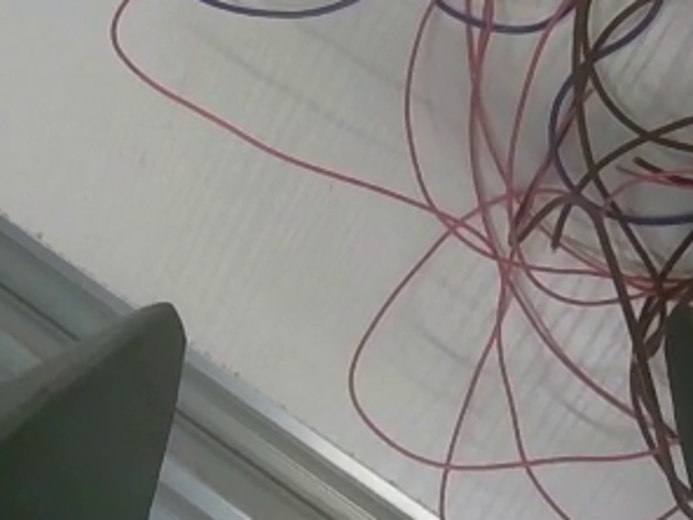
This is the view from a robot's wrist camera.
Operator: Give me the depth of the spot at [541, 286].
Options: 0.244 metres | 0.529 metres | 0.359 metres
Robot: 0.244 metres
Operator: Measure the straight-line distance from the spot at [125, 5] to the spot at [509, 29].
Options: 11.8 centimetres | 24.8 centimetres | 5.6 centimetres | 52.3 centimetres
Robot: 11.8 centimetres
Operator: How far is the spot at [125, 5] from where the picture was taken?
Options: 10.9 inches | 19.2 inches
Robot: 10.9 inches
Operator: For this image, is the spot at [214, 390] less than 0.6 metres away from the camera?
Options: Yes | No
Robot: Yes
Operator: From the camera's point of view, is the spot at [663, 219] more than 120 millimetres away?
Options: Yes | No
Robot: Yes
